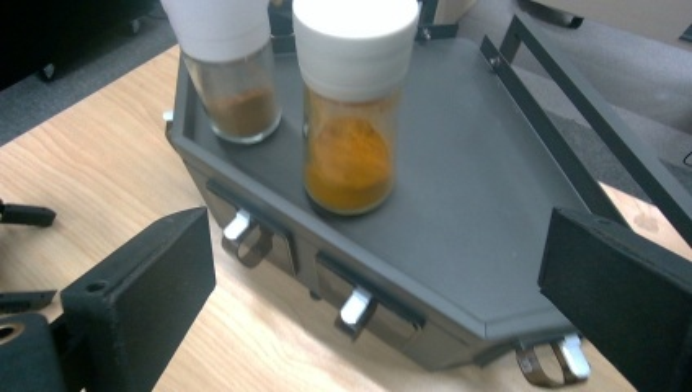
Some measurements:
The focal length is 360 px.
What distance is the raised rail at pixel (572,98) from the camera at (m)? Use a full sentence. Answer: Looking through the camera, the raised rail at pixel (572,98) is about 0.252 m away.
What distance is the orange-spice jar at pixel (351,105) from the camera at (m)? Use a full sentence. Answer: Looking through the camera, the orange-spice jar at pixel (351,105) is about 0.166 m away.
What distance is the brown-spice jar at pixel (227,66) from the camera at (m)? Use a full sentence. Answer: Looking through the camera, the brown-spice jar at pixel (227,66) is about 0.212 m away.
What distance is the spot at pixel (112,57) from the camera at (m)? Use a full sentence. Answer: Looking through the camera, the spot at pixel (112,57) is about 1.502 m away.
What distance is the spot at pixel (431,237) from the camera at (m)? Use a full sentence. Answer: Looking through the camera, the spot at pixel (431,237) is about 0.234 m away.
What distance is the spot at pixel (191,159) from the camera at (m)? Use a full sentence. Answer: Looking through the camera, the spot at pixel (191,159) is about 0.255 m away.
